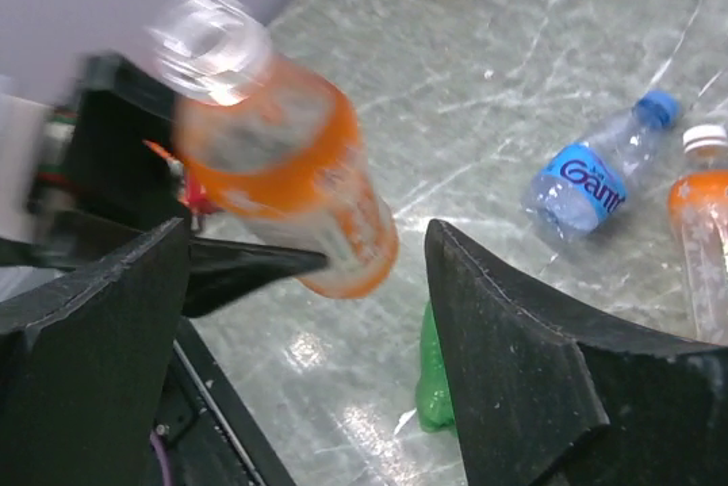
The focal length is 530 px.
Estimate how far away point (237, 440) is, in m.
0.523
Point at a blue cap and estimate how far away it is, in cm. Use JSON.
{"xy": [658, 102], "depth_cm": 46.4}
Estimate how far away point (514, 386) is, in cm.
7.5
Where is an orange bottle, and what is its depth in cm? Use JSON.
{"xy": [707, 199], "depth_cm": 39.1}
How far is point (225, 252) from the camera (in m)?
0.242
